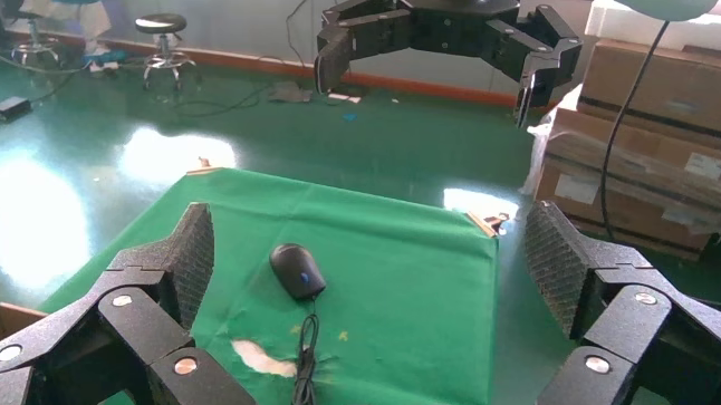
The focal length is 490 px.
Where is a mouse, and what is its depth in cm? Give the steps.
Pixel: (298, 269)
Edge pixels: (282, 245), (312, 298)
Size in pixels = √((312 - 282)² + (298 - 245)²) = 61 px
Physical size ≈ 9.3 cm
Depth = focal length · physical size / size in pixels = 490 · 9.3 / 61 = 74.7 cm
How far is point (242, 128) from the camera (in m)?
2.788
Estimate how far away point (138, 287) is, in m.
0.114
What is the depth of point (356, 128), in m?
2.834
